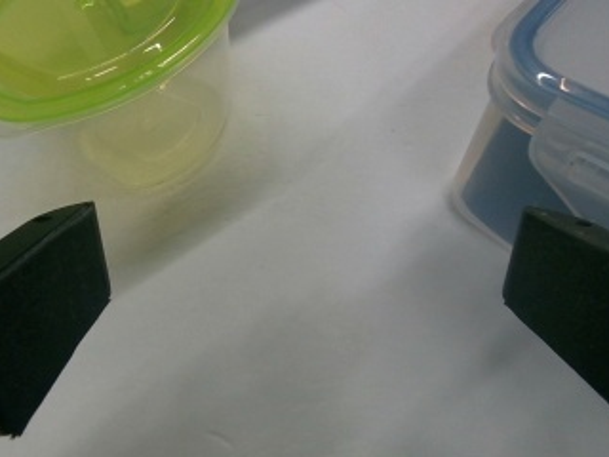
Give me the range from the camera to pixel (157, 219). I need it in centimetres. It's 15.6 centimetres away.
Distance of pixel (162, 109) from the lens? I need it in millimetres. Pixel (162, 109) sits about 185 millimetres away.
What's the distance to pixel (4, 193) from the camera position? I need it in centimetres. 16.5 centimetres.
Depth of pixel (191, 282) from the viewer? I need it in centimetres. I'd estimate 14.3 centimetres.
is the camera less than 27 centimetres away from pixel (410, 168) Yes.
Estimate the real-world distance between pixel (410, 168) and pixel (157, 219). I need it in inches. Looks like 4.0 inches.
